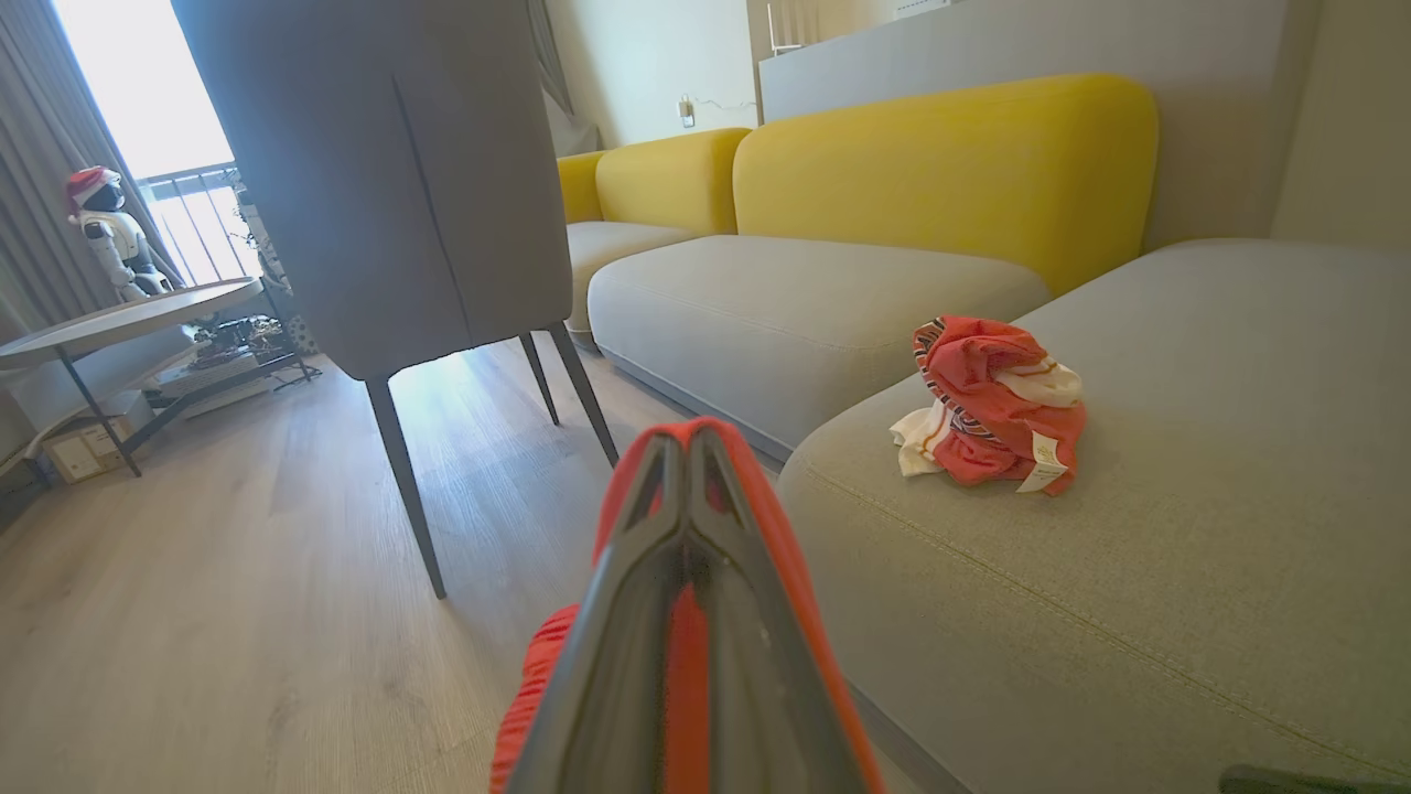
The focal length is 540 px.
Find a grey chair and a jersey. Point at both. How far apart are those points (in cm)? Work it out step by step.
Grey chair: at (408, 200), depth ≈ 69.0 cm
Jersey: at (992, 403), depth ≈ 42.5 cm
Offset in the image plane ≈ 66.0 cm
Depth offset = 69.0 - 42.5 = 26.5 cm
Straight-line distance = √(offset in the image plane² + depth offset²) = √(66.0² + 26.5²) = 71.1 cm
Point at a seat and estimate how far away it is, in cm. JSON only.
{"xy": [1101, 573], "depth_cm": 36.3}
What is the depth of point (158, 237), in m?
2.696
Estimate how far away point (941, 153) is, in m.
1.156
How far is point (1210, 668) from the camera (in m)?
0.301
